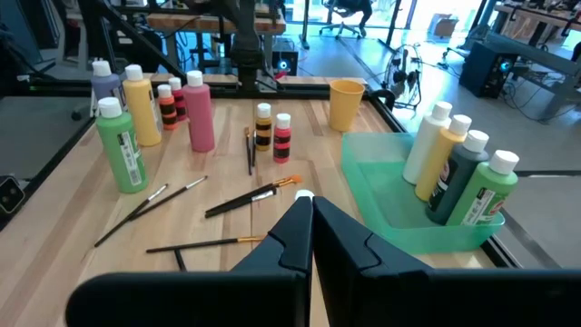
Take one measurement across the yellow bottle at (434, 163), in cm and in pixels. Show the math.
True size ≈ 16.3 cm
Endpoints: (416, 194), (463, 116)
Apparent size = √((463 − 416)² + (194 − 116)²) = 91 px
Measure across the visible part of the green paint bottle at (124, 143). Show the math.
True size ≈ 4.7 cm
Endpoints: (104, 149), (135, 141)
Apparent size = √((135 − 104)² + (149 − 141)²) = 32 px
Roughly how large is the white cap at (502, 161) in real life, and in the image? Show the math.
True size ≈ 3.1 cm
Endpoints: (497, 172), (509, 151)
Apparent size = √((509 − 497)² + (172 − 151)²) = 24 px
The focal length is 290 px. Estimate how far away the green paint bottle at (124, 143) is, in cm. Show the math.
Depth = focal length × true size ÷ apparent size = 290 × 4.7 ÷ 32 = 42.6 cm
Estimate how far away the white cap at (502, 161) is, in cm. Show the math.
Depth = focal length × true size ÷ apparent size = 290 × 3.1 ÷ 24 = 37.5 cm
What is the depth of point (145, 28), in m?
1.650
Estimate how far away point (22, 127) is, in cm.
212.0
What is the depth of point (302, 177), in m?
0.570
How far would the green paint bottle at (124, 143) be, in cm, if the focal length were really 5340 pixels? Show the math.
Depth = focal length × true size ÷ apparent size = 5340 × 4.7 ÷ 32 = 784.3 cm
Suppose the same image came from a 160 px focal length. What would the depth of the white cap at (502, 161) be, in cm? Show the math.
Depth = focal length × true size ÷ apparent size = 160 × 3.1 ÷ 24 = 20.7 cm
